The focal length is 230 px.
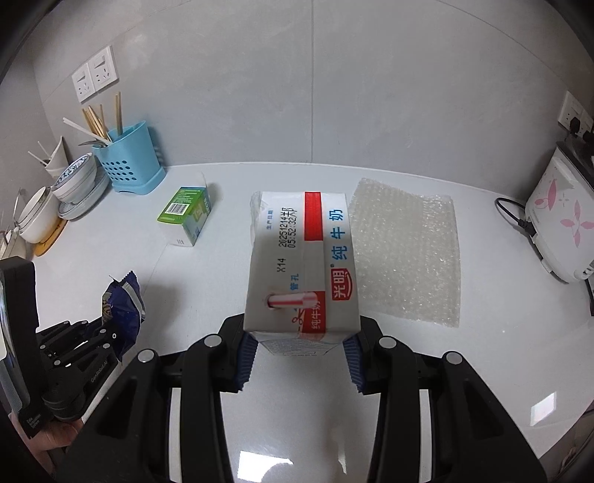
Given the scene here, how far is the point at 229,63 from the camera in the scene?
259 mm

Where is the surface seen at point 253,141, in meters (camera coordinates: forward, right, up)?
(0.377, -0.088, 0.181)

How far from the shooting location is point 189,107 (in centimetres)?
31.9

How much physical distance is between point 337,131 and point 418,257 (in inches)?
9.27

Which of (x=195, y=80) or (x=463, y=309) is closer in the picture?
(x=463, y=309)

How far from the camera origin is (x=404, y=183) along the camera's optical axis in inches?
14.57

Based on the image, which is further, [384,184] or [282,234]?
[384,184]

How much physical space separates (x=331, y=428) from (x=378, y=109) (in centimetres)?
41.9

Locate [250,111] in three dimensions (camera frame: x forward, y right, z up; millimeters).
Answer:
(329, -88, 217)

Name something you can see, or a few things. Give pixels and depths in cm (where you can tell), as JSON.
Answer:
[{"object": "white-and-blue milk carton", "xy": [300, 260], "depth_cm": 8.1}, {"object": "white appliance", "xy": [561, 219]}, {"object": "green-and-white small box", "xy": [187, 215], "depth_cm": 26.7}, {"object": "red-striped straw", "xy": [292, 300], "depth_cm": 7.3}]

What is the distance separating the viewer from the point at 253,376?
7.67 inches

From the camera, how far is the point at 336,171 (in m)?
0.39

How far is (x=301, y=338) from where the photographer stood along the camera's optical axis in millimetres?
77

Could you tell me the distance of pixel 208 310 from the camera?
23.8 cm

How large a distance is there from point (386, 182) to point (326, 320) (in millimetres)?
356

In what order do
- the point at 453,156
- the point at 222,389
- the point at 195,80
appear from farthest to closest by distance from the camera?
1. the point at 453,156
2. the point at 195,80
3. the point at 222,389

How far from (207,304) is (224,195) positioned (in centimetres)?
19.1

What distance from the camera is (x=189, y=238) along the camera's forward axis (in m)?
0.28
